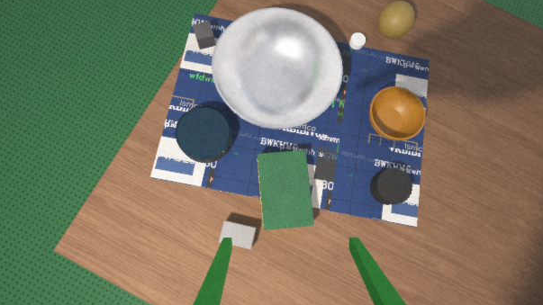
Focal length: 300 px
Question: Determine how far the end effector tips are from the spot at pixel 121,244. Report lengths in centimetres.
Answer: 39.0 centimetres

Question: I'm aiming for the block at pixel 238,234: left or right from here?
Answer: Left

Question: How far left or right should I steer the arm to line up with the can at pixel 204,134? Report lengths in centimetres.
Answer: 10.9 centimetres left

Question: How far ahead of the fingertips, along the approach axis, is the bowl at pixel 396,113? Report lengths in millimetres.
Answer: 383 millimetres

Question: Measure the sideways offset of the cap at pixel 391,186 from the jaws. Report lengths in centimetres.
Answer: 17.3 centimetres right

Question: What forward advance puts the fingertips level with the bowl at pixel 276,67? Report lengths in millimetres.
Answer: 409 millimetres

